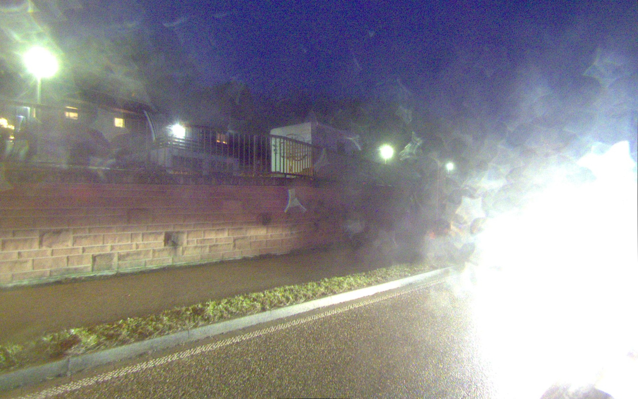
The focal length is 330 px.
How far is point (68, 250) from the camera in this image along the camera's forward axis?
5.31 m

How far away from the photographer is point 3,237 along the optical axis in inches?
190

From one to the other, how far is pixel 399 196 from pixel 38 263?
45.3ft

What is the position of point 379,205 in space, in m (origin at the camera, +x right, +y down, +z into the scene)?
(2.66, 0.41, 13.59)

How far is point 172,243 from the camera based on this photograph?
20.7 ft

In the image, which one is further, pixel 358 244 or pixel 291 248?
pixel 358 244

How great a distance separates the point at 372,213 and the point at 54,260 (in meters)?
9.97

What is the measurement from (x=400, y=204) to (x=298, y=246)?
9.08m

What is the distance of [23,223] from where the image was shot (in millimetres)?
4980

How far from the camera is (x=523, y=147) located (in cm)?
2490

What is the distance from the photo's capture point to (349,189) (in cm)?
1124

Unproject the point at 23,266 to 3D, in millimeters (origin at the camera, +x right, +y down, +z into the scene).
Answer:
(-4356, 1017, 4938)

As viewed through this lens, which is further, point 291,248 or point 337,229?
point 337,229

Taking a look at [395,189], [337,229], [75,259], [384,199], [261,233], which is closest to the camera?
[75,259]

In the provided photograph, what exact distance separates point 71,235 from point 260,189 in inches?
141

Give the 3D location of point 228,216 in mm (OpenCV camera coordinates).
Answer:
(-1850, 440, 7063)

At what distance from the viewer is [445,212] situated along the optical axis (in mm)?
25707

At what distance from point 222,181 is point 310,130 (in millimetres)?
7276

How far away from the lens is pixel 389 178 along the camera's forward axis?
15707mm

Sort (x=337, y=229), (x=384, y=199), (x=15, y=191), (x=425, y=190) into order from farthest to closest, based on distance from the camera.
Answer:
(x=425, y=190)
(x=384, y=199)
(x=337, y=229)
(x=15, y=191)

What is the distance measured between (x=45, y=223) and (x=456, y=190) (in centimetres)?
3108

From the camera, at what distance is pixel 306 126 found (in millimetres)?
13738
